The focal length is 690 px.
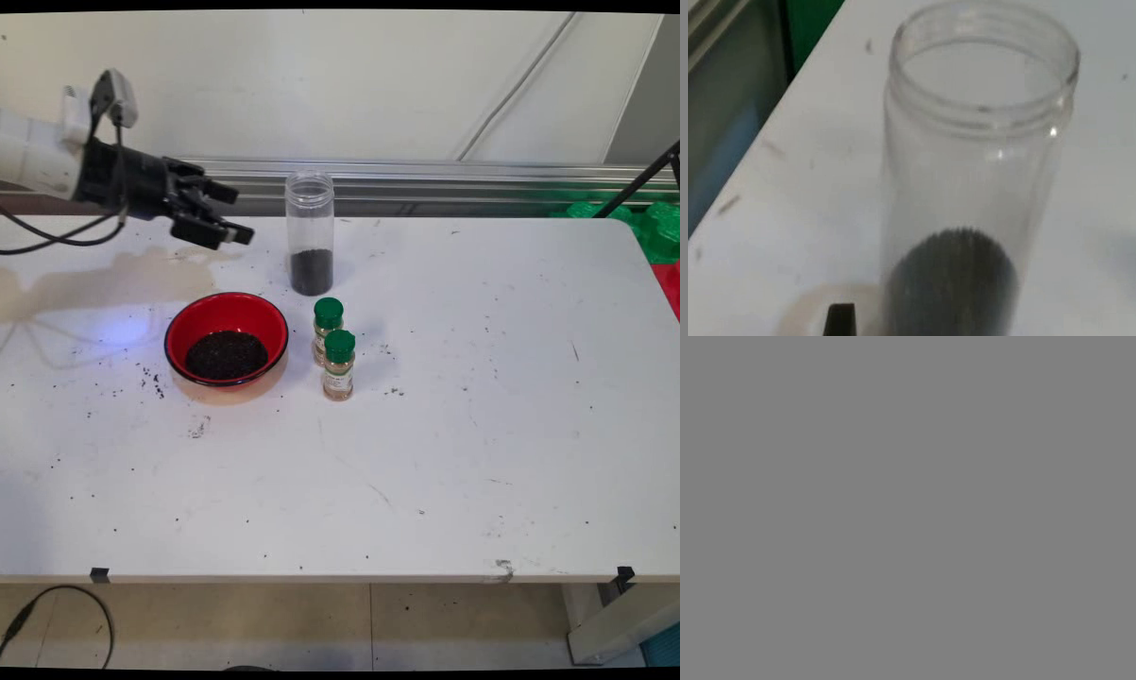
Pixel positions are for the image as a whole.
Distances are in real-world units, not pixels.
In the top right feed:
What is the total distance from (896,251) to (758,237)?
152mm

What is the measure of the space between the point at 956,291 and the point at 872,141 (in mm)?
206

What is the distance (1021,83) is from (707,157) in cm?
64.6

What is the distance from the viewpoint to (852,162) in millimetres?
452

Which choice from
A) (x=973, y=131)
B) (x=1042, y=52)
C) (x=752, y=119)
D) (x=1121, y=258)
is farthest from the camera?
(x=752, y=119)

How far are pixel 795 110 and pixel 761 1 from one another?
1.442ft

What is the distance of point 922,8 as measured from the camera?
1.915 feet

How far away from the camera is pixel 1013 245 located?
26.6 cm

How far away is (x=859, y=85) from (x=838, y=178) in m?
0.096

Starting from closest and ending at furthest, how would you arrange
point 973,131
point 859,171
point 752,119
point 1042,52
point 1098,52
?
1. point 973,131
2. point 1042,52
3. point 859,171
4. point 1098,52
5. point 752,119

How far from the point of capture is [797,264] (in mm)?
391

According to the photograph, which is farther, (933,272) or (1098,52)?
(1098,52)

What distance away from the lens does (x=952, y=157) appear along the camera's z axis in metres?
0.226

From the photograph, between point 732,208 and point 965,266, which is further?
point 732,208

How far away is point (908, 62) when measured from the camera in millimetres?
248

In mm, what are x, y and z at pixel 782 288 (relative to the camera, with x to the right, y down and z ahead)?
(-71, 66, 379)

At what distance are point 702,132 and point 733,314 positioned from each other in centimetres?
48.6

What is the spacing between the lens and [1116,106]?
49.7 centimetres

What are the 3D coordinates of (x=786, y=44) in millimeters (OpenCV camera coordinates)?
(-165, -162, 915)

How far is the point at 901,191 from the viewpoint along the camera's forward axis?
0.818 ft

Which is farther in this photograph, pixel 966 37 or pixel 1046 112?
pixel 966 37

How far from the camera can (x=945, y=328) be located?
0.294m

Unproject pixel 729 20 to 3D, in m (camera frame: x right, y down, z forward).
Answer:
(-0.172, -0.140, 0.661)
